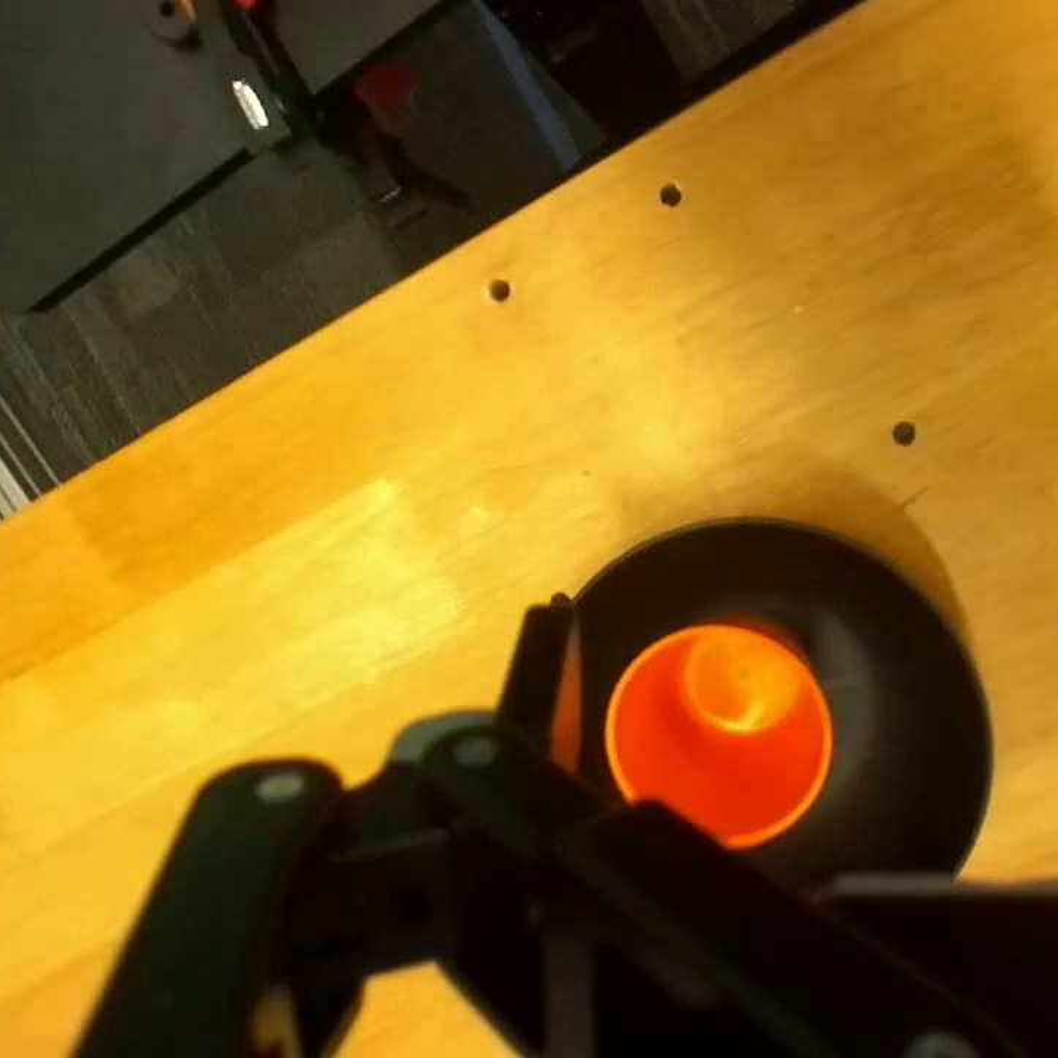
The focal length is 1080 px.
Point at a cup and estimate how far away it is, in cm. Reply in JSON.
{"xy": [728, 735], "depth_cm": 45.6}
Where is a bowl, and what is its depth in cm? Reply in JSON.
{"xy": [911, 722], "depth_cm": 43.9}
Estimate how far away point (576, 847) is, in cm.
9.2
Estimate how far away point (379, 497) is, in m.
0.48
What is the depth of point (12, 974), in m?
0.56
